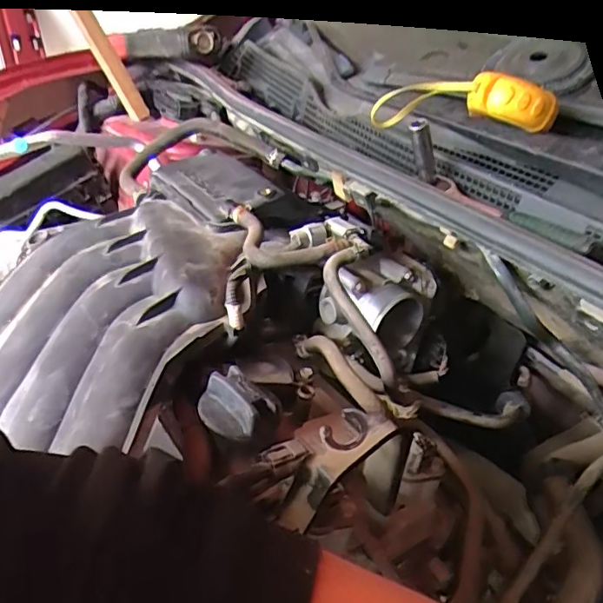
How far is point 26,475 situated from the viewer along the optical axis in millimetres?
245

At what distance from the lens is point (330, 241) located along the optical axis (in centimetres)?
48.1

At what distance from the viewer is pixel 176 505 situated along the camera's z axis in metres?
0.239

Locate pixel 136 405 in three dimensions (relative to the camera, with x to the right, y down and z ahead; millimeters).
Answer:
(-112, 71, 382)

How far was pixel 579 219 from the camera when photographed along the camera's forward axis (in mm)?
378

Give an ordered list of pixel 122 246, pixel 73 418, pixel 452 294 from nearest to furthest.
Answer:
pixel 73 418, pixel 122 246, pixel 452 294

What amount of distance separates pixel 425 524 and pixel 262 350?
19.7cm

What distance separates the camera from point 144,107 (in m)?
0.882

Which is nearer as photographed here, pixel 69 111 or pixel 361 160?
pixel 361 160

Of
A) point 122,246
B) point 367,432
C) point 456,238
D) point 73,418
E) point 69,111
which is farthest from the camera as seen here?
point 69,111

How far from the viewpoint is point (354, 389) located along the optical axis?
1.408ft

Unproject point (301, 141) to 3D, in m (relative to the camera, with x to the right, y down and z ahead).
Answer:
(0.000, -0.140, 0.492)

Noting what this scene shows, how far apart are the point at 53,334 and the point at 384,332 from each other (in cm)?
27.2

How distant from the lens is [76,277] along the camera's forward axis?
0.496 metres

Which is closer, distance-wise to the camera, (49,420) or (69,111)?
(49,420)

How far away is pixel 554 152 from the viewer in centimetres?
40.5

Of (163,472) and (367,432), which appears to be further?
(367,432)

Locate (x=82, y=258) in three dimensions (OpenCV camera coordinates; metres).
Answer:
(-0.201, -0.039, 0.516)

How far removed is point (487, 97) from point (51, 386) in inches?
15.29

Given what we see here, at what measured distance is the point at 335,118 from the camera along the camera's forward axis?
57.3 centimetres

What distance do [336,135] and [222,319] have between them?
0.255 m

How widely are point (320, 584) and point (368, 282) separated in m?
0.299

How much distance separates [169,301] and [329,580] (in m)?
0.260
